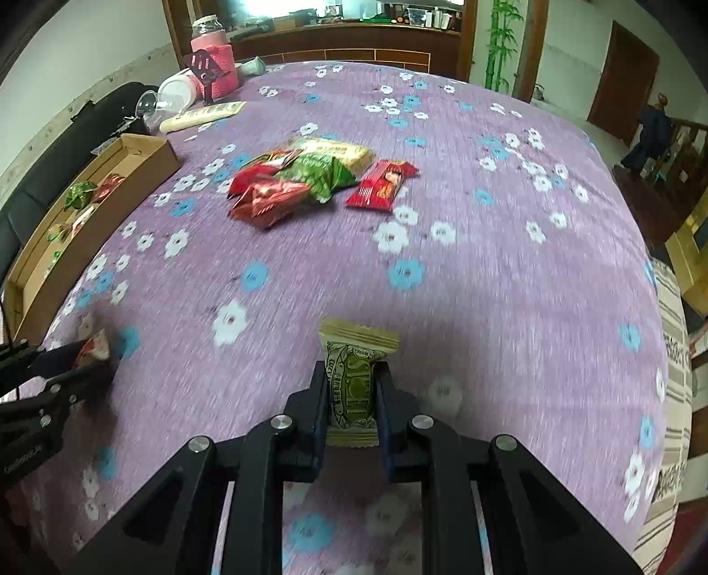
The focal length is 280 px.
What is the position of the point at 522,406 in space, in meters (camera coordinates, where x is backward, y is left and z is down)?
(-0.109, -0.084, 0.059)

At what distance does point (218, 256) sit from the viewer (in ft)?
0.556

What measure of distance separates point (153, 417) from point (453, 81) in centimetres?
56.3

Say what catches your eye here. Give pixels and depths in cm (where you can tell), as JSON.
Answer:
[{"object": "pink knitted-covered jar", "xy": [216, 63]}, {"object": "long beige packet", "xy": [203, 116], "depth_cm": 30.1}]

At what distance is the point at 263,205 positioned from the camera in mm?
154

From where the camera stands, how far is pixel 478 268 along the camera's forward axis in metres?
0.156

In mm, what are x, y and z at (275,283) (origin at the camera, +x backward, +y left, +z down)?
(-156, 45, -2)

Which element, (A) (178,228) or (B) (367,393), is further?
(A) (178,228)

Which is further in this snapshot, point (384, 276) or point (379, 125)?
point (379, 125)

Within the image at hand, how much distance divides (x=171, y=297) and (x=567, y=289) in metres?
0.263

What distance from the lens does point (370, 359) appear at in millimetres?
107

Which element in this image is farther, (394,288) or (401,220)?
(401,220)

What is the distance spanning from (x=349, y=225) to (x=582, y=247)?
0.185 metres

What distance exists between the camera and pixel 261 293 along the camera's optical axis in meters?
0.153

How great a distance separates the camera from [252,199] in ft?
0.509

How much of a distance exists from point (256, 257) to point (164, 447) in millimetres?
128

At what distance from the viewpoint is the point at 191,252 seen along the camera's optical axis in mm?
173

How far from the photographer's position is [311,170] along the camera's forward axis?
0.174m
